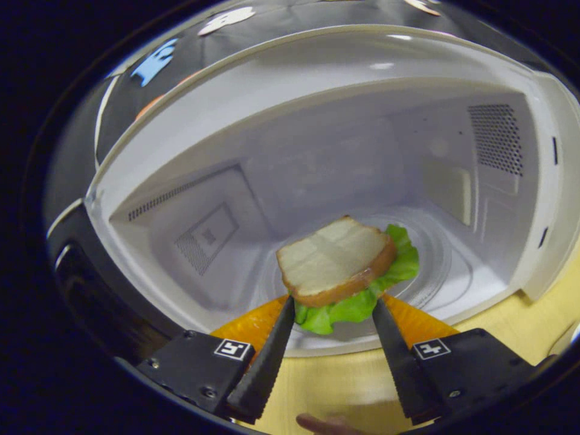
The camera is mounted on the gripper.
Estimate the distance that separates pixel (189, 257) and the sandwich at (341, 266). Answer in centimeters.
The straight-line distance between pixel (189, 257) and the sandwich at (341, 266) is 15.5 centimeters.
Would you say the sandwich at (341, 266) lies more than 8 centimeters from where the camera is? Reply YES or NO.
YES
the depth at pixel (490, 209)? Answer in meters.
The range from the camera to pixel (490, 209) is 0.093 meters.
